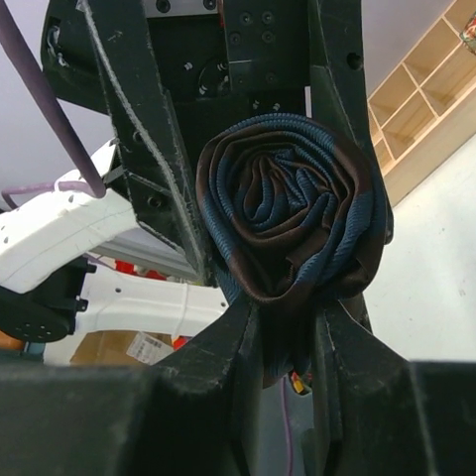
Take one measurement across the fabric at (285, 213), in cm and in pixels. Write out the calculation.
Actual size ≈ 5.9 cm
Edges: (210, 233), (383, 188)
Size in pixels = √((383 − 210)² + (233 − 188)²) = 179 px
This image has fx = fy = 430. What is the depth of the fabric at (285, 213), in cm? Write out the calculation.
Depth = focal length × actual size ÷ size in pixels = 430 × 5.9 ÷ 179 = 14.2 cm
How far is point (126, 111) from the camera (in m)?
0.17
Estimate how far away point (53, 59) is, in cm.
23.7
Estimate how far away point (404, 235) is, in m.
0.58
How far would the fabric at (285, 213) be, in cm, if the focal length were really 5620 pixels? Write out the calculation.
Depth = focal length × actual size ÷ size in pixels = 5620 × 5.9 ÷ 179 = 185.2 cm
